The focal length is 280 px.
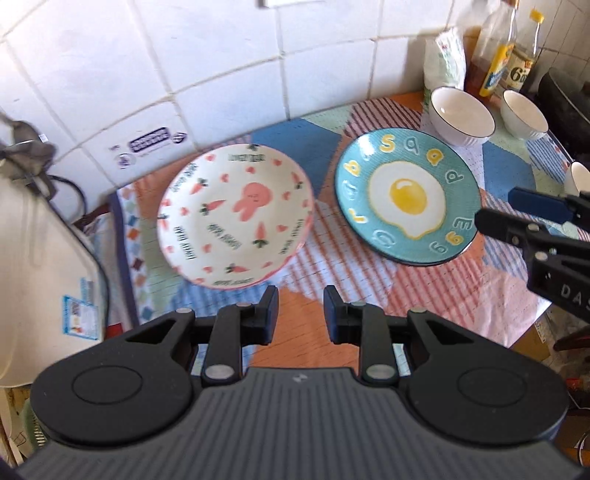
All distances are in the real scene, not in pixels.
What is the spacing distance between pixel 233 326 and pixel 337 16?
1.125 ft

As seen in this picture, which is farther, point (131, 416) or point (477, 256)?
point (477, 256)

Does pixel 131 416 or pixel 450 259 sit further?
pixel 450 259

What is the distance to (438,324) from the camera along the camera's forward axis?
8.1 cm

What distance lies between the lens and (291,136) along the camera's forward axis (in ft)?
1.388

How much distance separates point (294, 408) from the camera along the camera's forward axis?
1.89 inches

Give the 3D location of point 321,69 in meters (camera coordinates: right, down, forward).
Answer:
(0.032, -0.217, 0.332)

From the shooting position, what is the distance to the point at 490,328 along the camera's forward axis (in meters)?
0.300

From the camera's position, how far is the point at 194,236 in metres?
0.364

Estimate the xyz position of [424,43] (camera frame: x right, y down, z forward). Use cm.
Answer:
(19.9, -29.1, 32.8)

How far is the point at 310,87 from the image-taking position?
35.7 cm

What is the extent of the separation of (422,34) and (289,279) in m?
0.413

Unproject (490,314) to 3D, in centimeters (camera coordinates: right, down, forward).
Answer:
(27.3, 12.2, 30.8)

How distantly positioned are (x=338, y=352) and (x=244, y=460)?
0.990 feet

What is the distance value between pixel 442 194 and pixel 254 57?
31.2 centimetres

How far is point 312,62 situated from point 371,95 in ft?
0.463

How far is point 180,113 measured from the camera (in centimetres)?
31.1

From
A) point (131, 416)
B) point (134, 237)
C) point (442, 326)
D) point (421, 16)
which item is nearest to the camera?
point (131, 416)

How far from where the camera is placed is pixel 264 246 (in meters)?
0.361

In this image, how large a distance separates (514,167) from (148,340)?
1.936 feet

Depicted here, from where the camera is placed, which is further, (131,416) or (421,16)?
(421,16)

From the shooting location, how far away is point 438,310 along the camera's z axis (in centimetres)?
31.8

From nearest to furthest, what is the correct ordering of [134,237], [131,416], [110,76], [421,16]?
[131,416] < [110,76] < [421,16] < [134,237]
